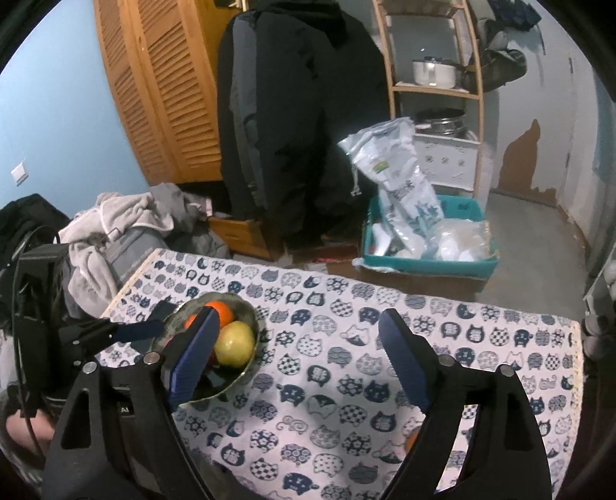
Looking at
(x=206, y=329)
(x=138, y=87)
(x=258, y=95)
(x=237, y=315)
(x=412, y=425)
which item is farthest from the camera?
(x=138, y=87)

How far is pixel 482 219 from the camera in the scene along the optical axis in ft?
1.709

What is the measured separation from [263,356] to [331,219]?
0.506 metres

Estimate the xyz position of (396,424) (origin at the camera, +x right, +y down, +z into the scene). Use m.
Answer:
(0.145, 0.259, 0.256)

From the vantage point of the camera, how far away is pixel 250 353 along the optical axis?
346 mm

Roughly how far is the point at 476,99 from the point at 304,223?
0.689 meters

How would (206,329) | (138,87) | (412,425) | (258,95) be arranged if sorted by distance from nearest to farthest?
1. (206,329)
2. (412,425)
3. (258,95)
4. (138,87)

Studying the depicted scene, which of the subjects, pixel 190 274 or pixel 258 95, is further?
pixel 190 274

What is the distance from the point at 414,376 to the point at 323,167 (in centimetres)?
65.6

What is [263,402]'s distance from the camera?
29.9cm

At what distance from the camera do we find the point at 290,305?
0.452m

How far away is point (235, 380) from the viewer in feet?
1.014

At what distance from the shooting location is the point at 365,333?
0.379 m

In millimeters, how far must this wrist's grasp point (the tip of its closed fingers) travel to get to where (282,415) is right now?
261

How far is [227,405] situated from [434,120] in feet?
3.129

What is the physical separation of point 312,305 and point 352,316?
0.075 meters

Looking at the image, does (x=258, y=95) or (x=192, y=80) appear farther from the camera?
(x=192, y=80)

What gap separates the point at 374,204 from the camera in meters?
0.658

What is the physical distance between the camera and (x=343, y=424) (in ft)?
0.899

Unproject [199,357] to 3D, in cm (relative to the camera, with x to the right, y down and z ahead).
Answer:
(-4.2, 4.6, 8.7)

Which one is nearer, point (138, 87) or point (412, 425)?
point (412, 425)

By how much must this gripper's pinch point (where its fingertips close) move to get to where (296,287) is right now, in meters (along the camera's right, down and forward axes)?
(-0.004, 0.042, 0.354)

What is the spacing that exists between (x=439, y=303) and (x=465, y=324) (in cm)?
6.6

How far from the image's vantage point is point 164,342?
443 mm

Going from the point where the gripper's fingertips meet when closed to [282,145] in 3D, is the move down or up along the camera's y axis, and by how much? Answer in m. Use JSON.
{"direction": "up", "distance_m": 0.293}

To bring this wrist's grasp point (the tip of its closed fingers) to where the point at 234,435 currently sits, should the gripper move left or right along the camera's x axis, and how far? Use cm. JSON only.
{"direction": "left", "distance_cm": 9.2}

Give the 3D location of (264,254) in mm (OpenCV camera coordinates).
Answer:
(-152, 23, 1073)
